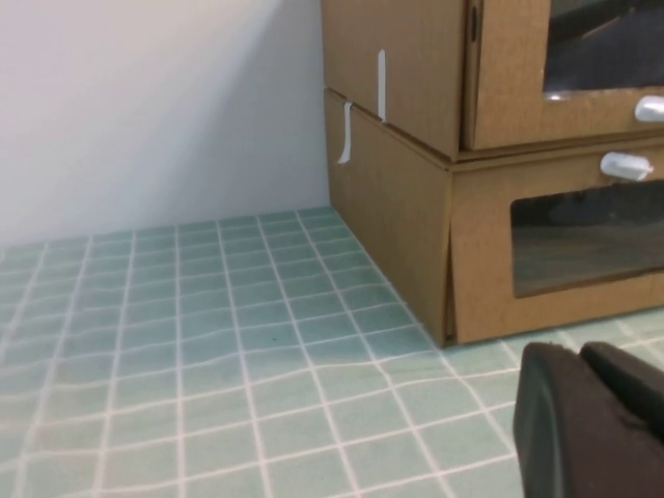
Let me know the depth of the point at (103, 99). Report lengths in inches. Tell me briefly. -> 25.3 inches from the camera.
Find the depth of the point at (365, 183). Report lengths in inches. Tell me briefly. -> 23.1 inches.
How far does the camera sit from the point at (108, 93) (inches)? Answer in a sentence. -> That's 25.3 inches.
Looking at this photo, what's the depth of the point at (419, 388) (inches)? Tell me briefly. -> Approximately 16.5 inches.
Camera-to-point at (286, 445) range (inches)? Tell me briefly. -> Close to 15.0 inches.
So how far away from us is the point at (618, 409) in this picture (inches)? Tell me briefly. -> Looks like 3.5 inches.
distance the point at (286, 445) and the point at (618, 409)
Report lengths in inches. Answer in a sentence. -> The distance is about 12.2 inches.
